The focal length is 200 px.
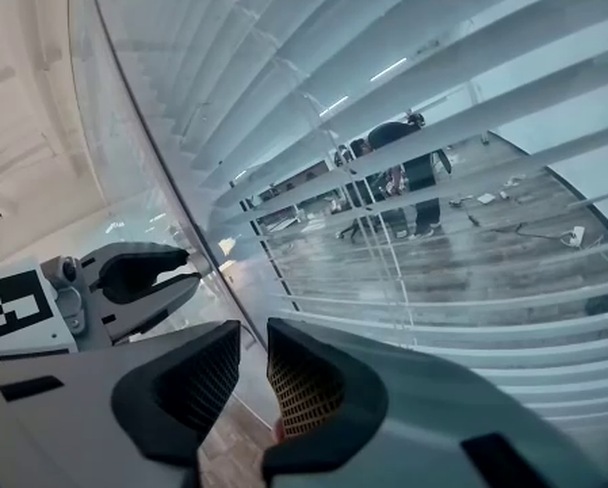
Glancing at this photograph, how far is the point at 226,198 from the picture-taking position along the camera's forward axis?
0.628 ft

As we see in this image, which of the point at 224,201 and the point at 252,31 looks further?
the point at 224,201

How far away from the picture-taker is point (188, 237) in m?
0.205

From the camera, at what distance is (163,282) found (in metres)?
0.162

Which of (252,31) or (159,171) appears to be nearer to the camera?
(252,31)

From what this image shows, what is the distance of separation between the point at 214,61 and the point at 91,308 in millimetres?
222

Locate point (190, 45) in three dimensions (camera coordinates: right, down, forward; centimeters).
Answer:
(-8.5, -16.6, 10.6)

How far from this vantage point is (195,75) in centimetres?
12.3

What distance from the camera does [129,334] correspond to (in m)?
0.126

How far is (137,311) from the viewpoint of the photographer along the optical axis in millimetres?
134

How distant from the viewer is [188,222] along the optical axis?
0.194 m

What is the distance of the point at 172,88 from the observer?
0.142 metres

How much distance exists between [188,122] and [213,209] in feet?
0.315

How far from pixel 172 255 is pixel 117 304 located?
0.080 meters

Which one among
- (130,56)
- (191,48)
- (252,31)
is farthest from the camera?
(130,56)

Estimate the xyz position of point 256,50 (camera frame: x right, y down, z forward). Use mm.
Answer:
(-22, -117, 91)

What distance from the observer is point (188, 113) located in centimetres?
15.2

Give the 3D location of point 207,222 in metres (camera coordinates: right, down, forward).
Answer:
(-0.103, -0.022, 0.202)

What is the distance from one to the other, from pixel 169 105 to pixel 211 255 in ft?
0.572

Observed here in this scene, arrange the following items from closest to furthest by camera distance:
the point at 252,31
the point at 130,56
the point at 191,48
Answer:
the point at 252,31 → the point at 191,48 → the point at 130,56

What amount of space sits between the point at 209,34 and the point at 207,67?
26 mm

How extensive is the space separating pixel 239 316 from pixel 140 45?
36.1 cm

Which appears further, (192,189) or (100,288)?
(192,189)
